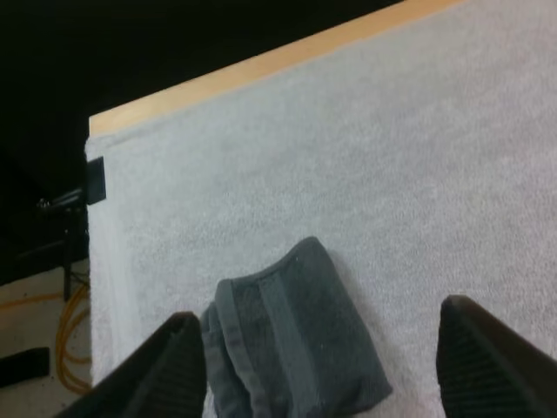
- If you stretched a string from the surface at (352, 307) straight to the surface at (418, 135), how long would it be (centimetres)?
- 21.5 cm
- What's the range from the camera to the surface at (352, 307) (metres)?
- 0.472 m
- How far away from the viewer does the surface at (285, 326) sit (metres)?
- 0.474 m
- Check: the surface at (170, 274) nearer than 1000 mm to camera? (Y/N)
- Y
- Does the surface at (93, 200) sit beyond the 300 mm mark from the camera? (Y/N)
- Y
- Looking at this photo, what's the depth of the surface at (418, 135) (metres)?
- 0.575 m
